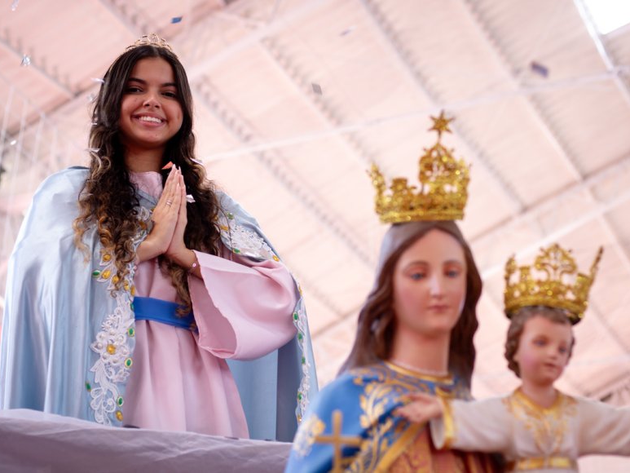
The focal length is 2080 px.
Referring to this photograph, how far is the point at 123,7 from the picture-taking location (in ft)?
57.2

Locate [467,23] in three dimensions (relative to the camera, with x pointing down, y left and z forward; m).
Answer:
(-2.08, -1.49, 20.30)

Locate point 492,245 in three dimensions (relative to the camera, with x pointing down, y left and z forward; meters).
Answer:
(0.12, -2.23, 26.12)

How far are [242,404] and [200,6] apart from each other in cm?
1236

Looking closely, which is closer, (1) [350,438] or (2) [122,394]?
(1) [350,438]

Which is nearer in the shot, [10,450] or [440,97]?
[10,450]

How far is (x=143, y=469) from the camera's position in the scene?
16.3 ft

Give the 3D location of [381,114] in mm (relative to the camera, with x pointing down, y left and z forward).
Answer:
(-1263, -684, 21535)

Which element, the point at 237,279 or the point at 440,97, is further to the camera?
the point at 440,97

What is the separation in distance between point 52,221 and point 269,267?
0.69 meters

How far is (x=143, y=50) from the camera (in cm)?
630

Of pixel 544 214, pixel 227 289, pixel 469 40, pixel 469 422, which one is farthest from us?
pixel 544 214

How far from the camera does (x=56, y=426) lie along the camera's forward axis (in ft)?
16.1

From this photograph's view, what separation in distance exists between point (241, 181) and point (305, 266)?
3.19m

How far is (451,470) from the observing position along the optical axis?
339cm

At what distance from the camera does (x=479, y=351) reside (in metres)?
30.3

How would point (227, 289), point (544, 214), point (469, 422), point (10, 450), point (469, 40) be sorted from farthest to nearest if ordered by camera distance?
point (544, 214), point (469, 40), point (227, 289), point (10, 450), point (469, 422)

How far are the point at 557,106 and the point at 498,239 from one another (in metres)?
3.41

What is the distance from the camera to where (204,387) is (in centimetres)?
580

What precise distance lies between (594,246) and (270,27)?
10849 mm

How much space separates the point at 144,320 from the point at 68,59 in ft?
40.7

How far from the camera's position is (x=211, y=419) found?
5733 millimetres

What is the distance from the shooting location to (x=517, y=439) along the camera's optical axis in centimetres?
329
